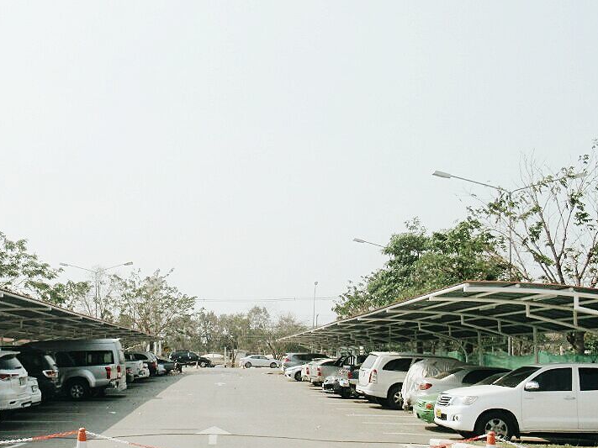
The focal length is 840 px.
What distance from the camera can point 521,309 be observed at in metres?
21.8

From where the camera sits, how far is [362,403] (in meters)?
30.4

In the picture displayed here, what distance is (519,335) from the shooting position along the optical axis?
28.9 m

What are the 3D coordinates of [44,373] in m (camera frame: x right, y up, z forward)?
(-7.81, -4.60, 25.11)

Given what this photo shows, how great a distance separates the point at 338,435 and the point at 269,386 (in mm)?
24284

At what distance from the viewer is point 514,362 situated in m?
28.5

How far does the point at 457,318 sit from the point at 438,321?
224 centimetres

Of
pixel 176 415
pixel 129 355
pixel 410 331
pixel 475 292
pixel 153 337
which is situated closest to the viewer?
pixel 475 292

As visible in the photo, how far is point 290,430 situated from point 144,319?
5973cm

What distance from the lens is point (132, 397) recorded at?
29.9m

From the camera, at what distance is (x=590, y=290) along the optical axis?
16.3 metres

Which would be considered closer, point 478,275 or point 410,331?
point 478,275

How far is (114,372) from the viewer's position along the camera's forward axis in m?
28.6

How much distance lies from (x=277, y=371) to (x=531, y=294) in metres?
59.7

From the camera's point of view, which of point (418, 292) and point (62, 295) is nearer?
point (418, 292)

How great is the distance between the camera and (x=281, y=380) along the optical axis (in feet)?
174

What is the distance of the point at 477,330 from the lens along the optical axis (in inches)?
1169

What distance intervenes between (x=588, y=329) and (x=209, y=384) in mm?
24843

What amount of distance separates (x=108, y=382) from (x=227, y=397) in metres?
4.81

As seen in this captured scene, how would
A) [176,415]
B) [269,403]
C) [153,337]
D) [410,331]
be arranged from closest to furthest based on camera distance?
[176,415], [269,403], [410,331], [153,337]

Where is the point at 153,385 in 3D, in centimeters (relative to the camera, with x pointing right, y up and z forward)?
(-711, -792, 4044)

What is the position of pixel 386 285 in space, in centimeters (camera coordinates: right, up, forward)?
(573, -412, 5663)

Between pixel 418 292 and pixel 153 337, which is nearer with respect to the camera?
pixel 418 292
